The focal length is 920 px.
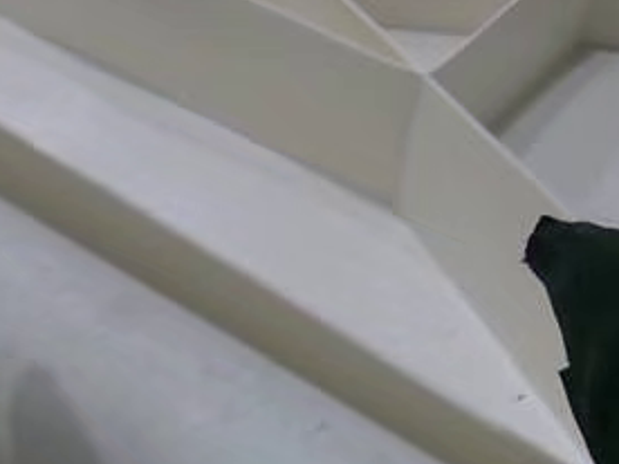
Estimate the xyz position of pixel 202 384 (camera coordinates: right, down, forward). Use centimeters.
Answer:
(-1.3, 1.9, 11.5)

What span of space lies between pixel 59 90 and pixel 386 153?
85 millimetres

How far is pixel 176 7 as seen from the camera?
0.700 feet

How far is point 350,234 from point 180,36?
6.5cm

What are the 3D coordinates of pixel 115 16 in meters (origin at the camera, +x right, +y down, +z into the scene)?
(-0.049, -0.054, 0.227)

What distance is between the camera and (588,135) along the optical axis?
0.780 feet

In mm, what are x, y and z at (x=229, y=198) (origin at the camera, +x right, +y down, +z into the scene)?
(-17, -7, 197)

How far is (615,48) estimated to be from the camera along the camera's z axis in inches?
10.91

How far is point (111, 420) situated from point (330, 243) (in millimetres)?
86

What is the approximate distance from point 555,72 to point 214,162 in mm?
108

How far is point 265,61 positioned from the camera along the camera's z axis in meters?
0.205

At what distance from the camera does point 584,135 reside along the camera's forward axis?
23.7 cm

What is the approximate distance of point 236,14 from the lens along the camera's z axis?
204mm

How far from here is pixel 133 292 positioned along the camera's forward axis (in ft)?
0.419

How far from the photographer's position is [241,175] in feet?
0.672

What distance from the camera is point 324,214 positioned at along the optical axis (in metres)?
0.197

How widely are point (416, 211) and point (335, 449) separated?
0.090 meters

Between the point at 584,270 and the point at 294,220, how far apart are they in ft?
0.332
